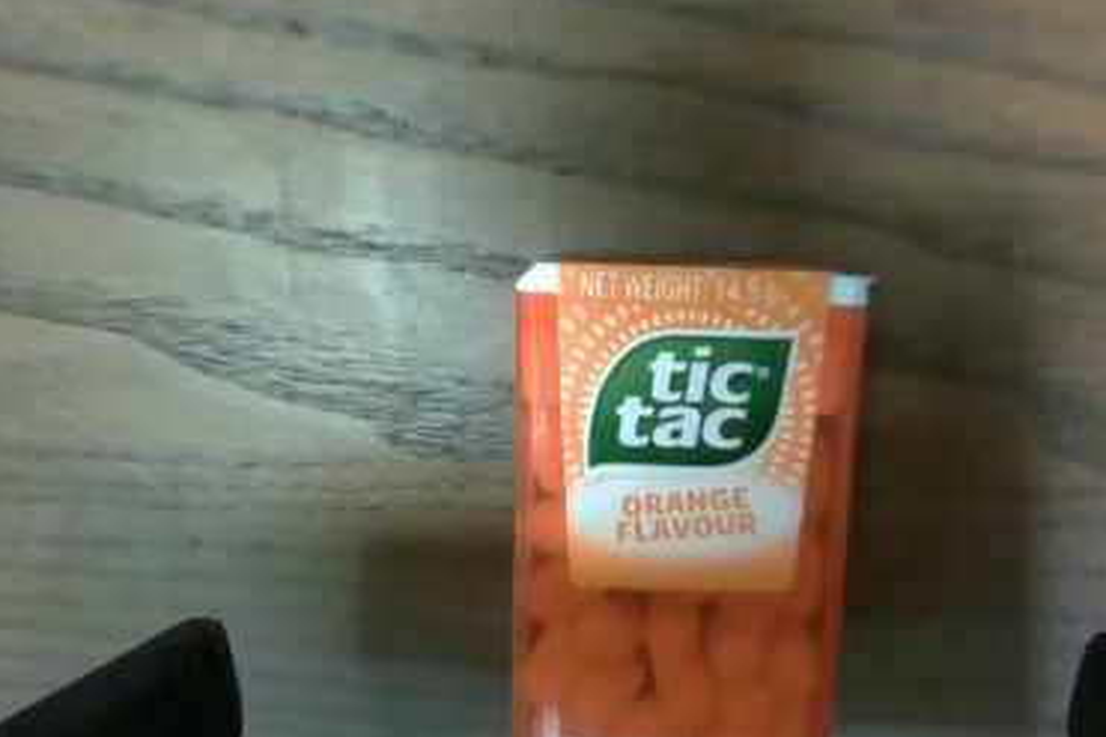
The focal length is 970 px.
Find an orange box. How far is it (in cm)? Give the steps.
Position in the image: (687, 362)
Edge pixels: (517, 539), (845, 546)
Apparent size = sqrt((845 - 517)^2 + (546 - 539)^2) = 328 px
Real size: about 3.6 cm
Distance = focal length * real size / apparent size = 970 * 3.6 / 328 = 10.6 cm
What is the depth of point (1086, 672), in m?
0.09
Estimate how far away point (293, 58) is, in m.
0.11
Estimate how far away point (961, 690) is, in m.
0.12
